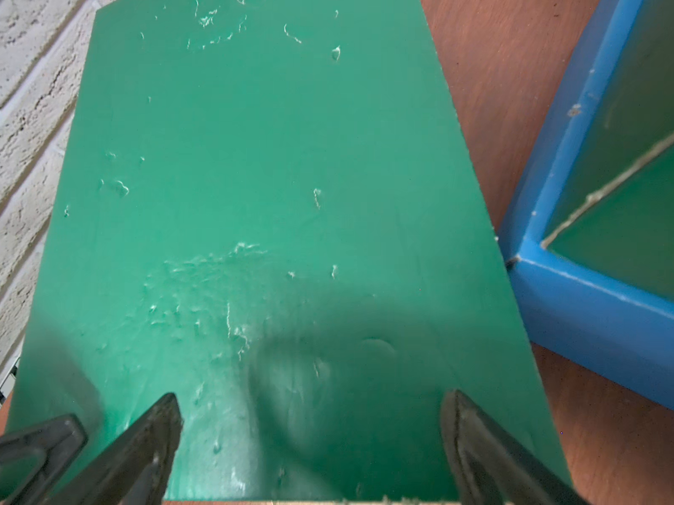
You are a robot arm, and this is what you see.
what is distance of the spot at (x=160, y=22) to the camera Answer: 8.2 in
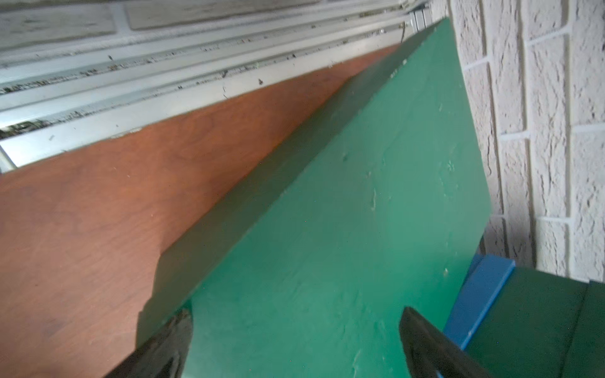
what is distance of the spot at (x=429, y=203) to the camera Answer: 7.8 in
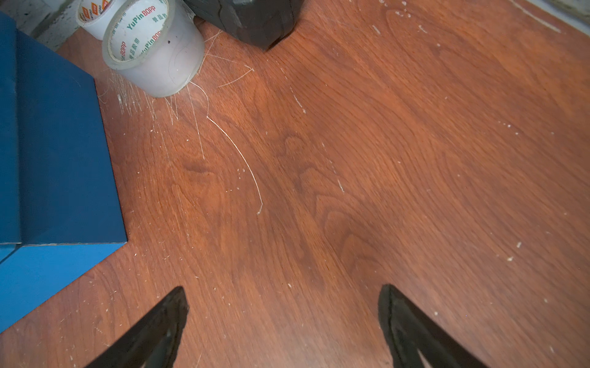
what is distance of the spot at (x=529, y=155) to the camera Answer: 5.2 in
